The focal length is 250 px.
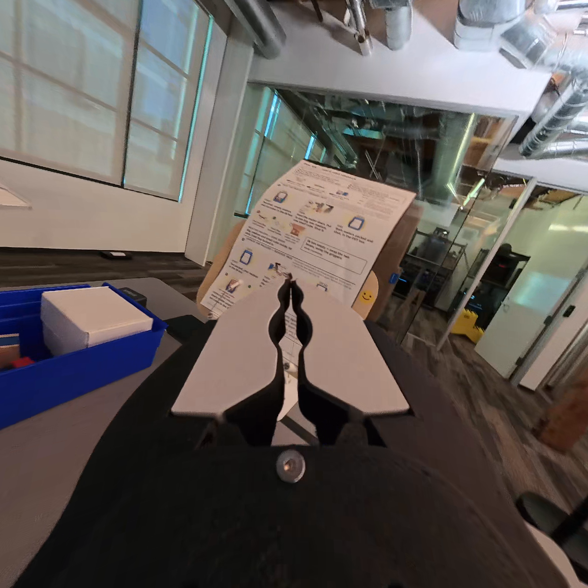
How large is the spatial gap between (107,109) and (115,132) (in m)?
0.19

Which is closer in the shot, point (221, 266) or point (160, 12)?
point (221, 266)

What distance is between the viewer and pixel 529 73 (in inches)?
75.09

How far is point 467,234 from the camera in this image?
14.166 ft

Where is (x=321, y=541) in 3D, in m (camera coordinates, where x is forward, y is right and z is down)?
(0.041, 0.004, 0.041)

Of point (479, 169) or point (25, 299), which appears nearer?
point (25, 299)

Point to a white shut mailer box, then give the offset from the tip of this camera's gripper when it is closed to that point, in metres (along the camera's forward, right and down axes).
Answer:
(95, 315), offset (0.281, -0.341, 0.043)

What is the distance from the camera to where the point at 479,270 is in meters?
3.31

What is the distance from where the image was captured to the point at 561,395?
211.9cm

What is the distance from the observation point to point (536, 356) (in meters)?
3.11

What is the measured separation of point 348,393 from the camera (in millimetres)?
69

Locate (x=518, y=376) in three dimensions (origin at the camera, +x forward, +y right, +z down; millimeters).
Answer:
(3236, 2938, 1079)

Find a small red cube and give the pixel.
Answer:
(21, 362)

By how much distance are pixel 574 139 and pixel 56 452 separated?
403.2cm

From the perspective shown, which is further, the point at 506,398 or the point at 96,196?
the point at 506,398

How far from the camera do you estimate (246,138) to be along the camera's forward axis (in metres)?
3.41

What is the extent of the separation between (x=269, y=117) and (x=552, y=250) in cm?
469.3

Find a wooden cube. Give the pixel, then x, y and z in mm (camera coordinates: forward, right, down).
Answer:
[9,350], at (394, -455, 90)

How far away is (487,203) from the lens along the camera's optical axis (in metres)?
3.93

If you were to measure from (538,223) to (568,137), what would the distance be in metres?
1.92
